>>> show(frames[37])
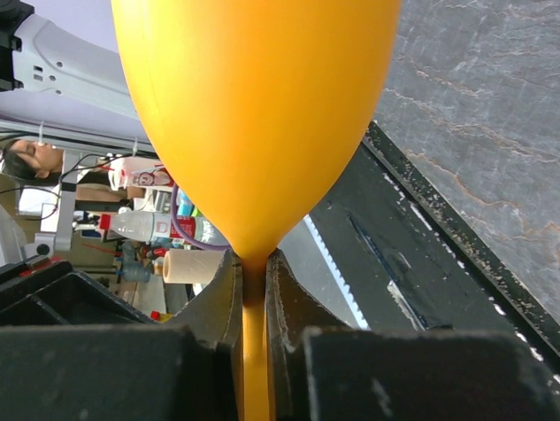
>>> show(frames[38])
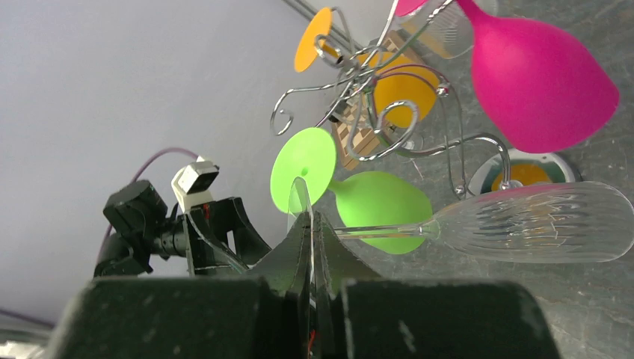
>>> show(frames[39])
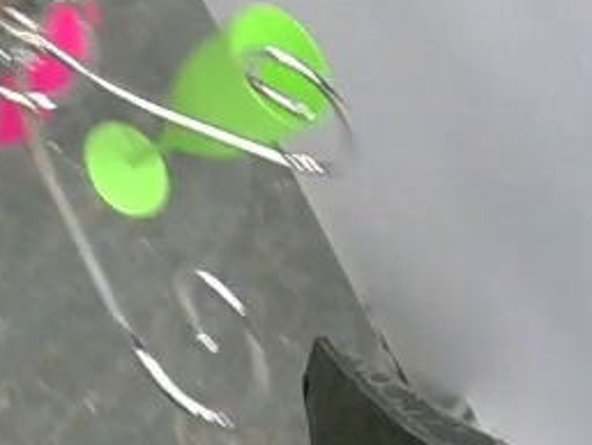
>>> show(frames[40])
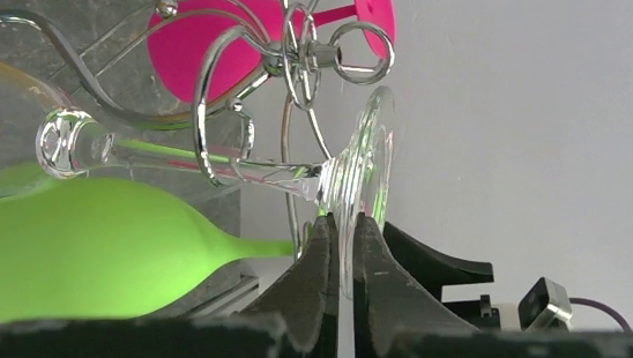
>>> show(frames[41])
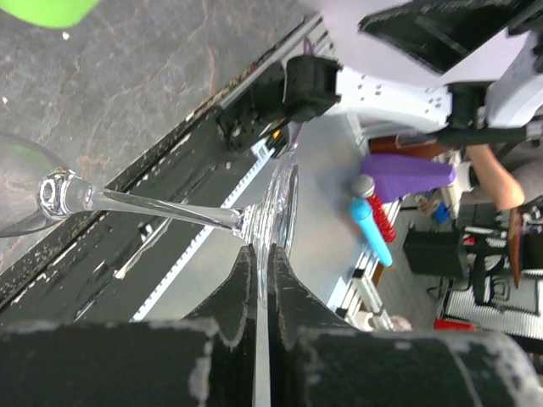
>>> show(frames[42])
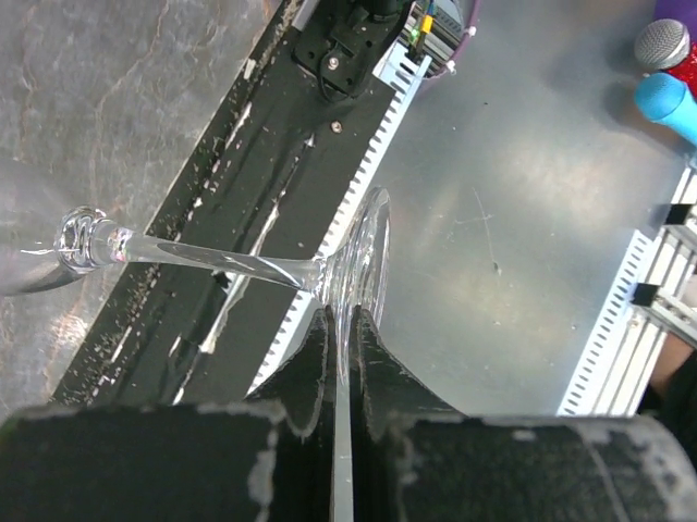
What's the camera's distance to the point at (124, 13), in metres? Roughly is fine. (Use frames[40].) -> Approximately 0.59 m
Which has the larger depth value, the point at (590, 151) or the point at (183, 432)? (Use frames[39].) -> The point at (590, 151)
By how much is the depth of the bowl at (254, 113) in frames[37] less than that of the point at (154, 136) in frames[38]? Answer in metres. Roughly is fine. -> 0.70 m
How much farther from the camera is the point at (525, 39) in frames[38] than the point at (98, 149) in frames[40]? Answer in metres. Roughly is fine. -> 0.04 m
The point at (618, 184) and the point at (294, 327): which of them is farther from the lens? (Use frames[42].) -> The point at (618, 184)
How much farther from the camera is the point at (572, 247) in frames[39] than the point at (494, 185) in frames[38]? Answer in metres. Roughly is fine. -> 0.35 m
